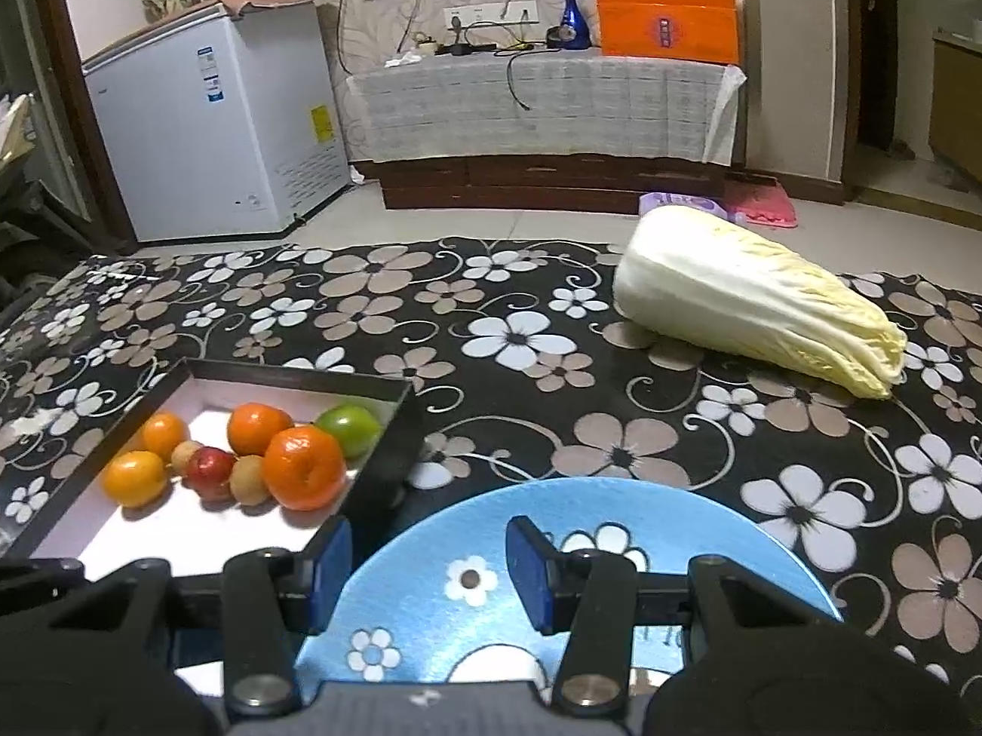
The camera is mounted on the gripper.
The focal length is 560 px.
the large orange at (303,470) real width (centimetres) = 4.2
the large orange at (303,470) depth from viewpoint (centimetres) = 26.6
